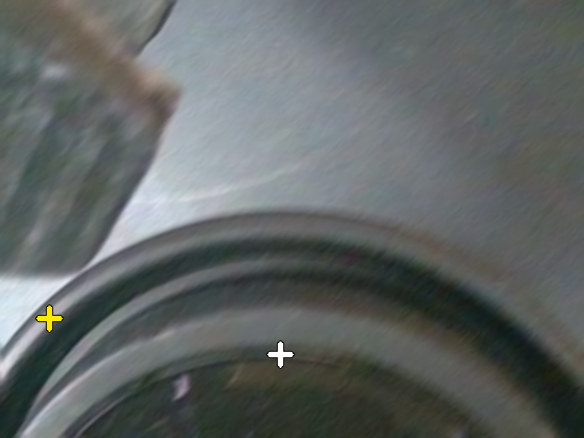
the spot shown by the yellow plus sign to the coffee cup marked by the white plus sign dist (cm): 3
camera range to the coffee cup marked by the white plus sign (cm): 8
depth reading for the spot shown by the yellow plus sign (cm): 10
